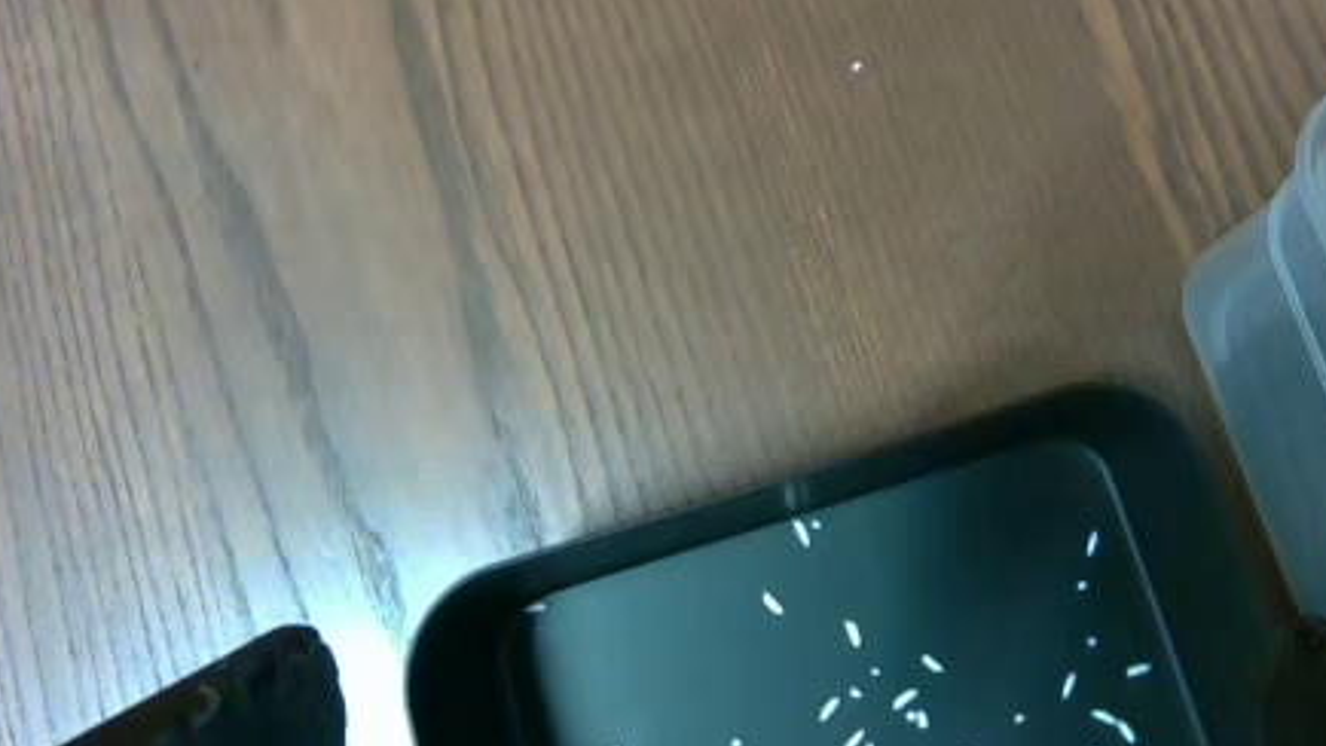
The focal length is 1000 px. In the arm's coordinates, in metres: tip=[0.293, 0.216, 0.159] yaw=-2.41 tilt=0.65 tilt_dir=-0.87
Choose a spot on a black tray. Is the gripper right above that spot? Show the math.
Black tray: at (612, 646)
Spot straight below the gripper: (772, 582)
Error right in the image ≈ -0.041 m
Error up in the image ≈ -0.017 m
Image right, in the arm's axes = (cos(yaw), sin(yaw)) = (cos(-2.41), sin(-2.41)) = (-0.744, -0.668)
Image up, in the arm's axes = (-sin(yaw), cos(yaw)) = (0.668, -0.744)
Move = error right × image right + error up × image up = -0.041 × (-0.744, -0.668) + (-0.017) × (0.668, -0.744) = (0.019, 0.040) m
New position = tip + move = (0.293, 0.216) + (0.019, 0.040) = (0.312, 0.256) m
Distance to move = √(0.019² + 0.040²) = 0.044 m
Lined up (within 0.02 m)? 0.044 ≥ 0.02, so no
